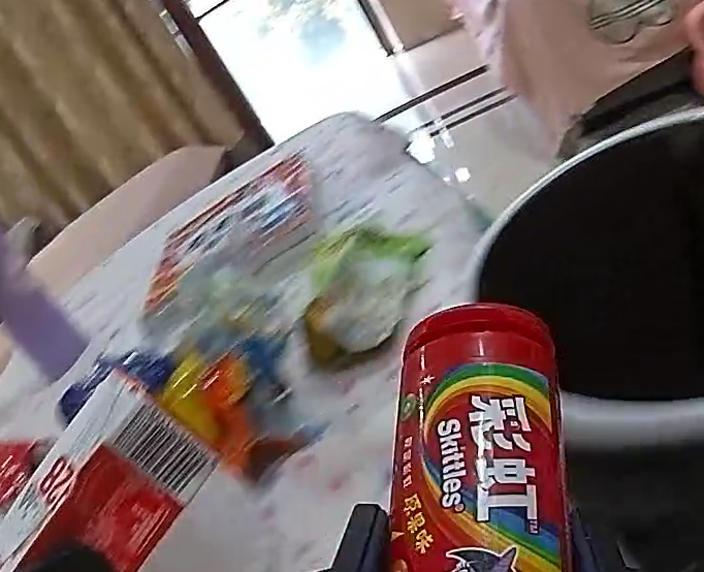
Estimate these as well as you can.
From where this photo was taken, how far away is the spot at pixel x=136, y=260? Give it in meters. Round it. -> 0.75 meters
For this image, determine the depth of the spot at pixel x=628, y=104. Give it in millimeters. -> 1429 millimeters
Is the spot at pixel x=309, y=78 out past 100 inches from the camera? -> yes
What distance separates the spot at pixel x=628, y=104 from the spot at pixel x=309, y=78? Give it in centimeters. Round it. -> 268 centimeters
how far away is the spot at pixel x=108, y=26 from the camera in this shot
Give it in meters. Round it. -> 2.13 meters
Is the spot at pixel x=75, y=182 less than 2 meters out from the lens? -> no
